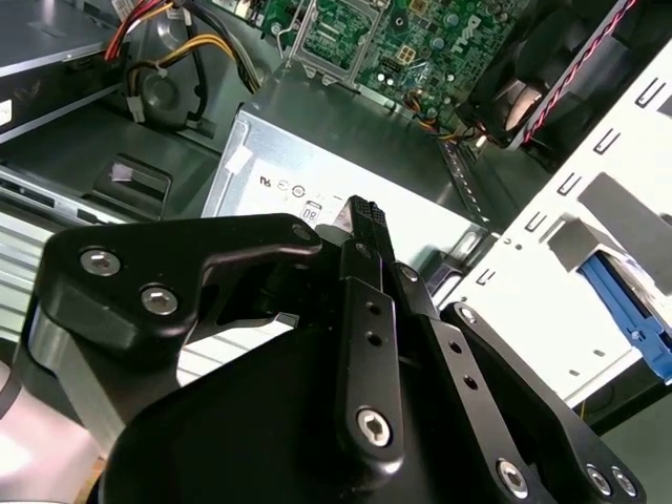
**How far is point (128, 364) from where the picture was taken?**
Around 6.9 centimetres

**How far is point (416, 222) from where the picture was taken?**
Around 21.7 centimetres

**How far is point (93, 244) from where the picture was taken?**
Around 7.5 centimetres

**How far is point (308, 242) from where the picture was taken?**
Around 11.1 centimetres

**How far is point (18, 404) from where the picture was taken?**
Around 38.5 centimetres

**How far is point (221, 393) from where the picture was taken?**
Around 6.7 centimetres

